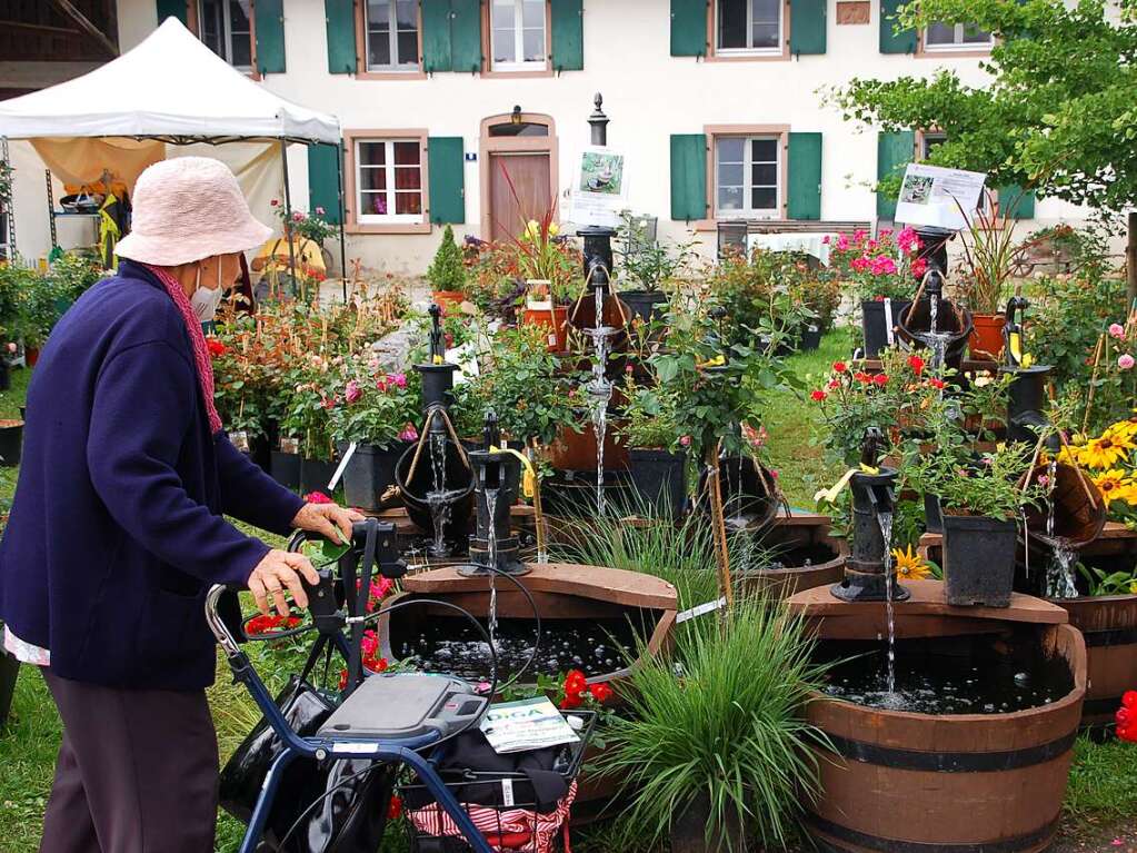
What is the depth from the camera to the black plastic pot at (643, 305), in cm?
728.9
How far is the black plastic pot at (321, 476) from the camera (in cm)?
671.1
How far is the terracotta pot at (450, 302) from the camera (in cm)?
1250.8
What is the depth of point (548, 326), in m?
6.461
